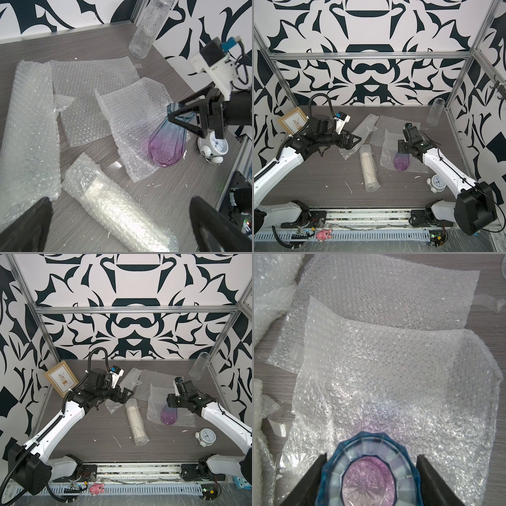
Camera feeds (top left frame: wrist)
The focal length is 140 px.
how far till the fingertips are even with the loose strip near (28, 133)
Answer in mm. 149
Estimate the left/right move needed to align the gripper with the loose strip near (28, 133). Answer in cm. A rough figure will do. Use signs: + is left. 15
